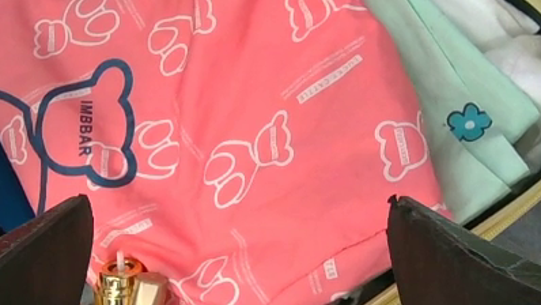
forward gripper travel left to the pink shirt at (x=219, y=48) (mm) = 167
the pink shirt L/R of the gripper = left
